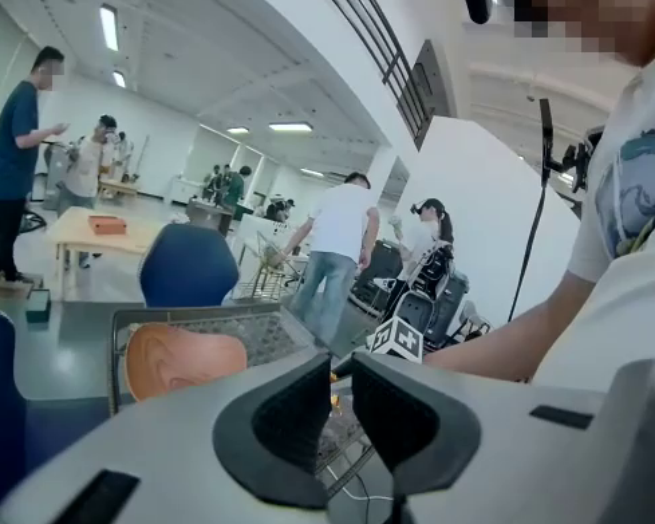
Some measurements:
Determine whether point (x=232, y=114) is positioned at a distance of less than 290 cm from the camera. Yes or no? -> No
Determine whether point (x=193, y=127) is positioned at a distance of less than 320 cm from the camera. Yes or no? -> No
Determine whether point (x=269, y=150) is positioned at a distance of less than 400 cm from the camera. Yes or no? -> No
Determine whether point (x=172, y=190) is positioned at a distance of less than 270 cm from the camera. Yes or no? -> No
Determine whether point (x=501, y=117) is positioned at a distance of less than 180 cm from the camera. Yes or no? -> No
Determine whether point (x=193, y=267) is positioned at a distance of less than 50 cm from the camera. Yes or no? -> No
